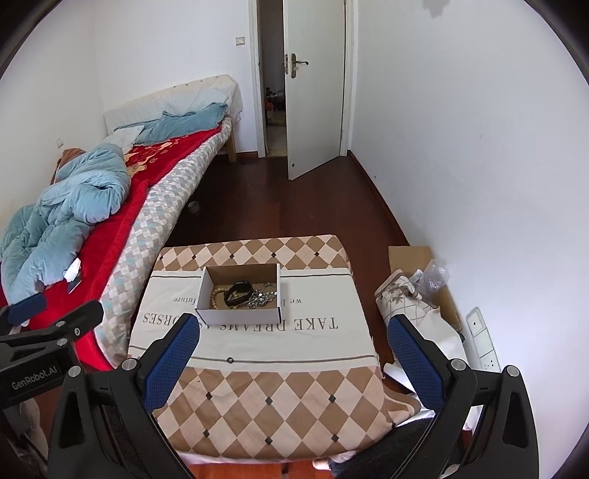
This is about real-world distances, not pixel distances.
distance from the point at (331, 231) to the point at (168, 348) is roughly 54.4 inches
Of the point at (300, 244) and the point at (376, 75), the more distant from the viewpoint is the point at (376, 75).
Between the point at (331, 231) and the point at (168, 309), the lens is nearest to the point at (168, 309).
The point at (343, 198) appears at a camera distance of 66.3 inches.
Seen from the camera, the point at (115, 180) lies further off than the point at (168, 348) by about 24.7 inches.
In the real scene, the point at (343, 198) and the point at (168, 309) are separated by 58.2 inches, point to point.
